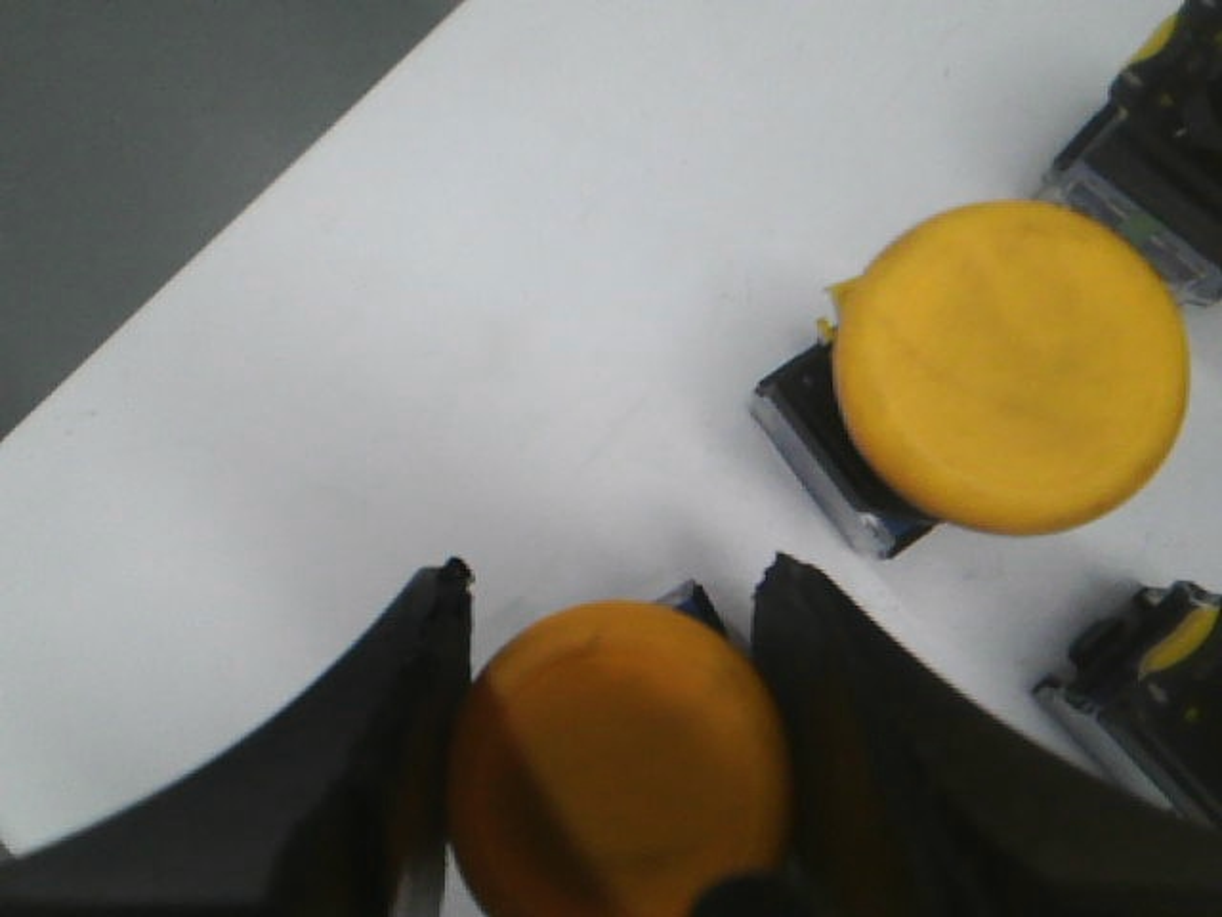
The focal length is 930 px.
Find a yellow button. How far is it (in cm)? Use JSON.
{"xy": [1007, 365], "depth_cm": 10.2}
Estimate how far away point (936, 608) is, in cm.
17.2
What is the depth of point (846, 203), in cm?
18.3
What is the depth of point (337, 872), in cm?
6.9
